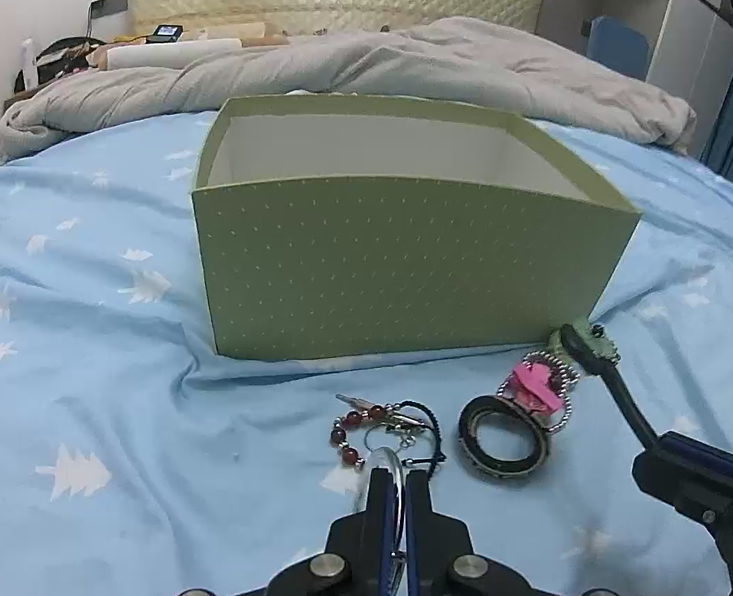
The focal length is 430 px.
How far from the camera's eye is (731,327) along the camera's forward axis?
31.6cm

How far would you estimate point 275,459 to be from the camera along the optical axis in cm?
19.2

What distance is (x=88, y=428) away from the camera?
0.618 feet

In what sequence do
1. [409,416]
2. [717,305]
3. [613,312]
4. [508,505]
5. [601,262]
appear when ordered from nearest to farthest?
1. [508,505]
2. [409,416]
3. [601,262]
4. [613,312]
5. [717,305]

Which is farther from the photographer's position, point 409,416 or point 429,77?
point 429,77

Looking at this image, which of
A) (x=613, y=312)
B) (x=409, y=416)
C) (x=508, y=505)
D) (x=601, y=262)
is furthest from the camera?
(x=613, y=312)

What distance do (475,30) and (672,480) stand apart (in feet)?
4.62

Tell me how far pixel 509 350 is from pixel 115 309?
264 millimetres

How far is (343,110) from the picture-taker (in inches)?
12.60

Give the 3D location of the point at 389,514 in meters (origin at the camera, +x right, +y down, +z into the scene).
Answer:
(0.005, 0.052, 0.094)

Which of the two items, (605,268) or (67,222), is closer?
(605,268)

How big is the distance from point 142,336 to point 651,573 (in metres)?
0.32

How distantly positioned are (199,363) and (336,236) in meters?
0.10

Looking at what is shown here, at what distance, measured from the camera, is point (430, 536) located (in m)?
0.08

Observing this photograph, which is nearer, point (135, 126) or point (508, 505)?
point (508, 505)

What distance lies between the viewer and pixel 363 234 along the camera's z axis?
199mm

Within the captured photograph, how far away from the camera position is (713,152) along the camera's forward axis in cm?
177.1

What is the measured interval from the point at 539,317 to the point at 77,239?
1.281 feet

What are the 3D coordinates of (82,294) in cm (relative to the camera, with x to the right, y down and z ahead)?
(-21.1, -1.2, 26.9)

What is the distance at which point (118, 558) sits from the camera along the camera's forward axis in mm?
140

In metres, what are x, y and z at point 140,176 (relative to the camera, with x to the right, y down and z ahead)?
(-0.254, -0.146, 0.423)

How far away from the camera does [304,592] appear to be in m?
0.06

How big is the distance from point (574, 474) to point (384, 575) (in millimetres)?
162
